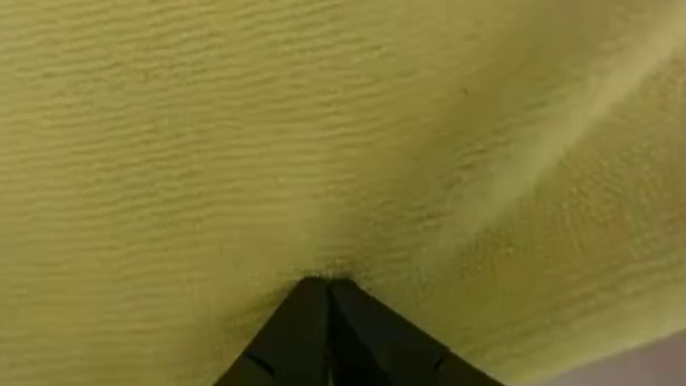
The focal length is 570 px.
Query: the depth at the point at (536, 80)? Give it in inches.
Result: 3.9 in.
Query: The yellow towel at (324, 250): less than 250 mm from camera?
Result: Yes.
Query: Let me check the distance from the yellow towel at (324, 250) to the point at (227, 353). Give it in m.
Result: 0.028 m.
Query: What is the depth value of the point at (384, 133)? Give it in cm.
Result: 10.3 cm.
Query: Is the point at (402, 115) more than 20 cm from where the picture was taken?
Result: No.
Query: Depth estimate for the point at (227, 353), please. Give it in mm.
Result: 109 mm.
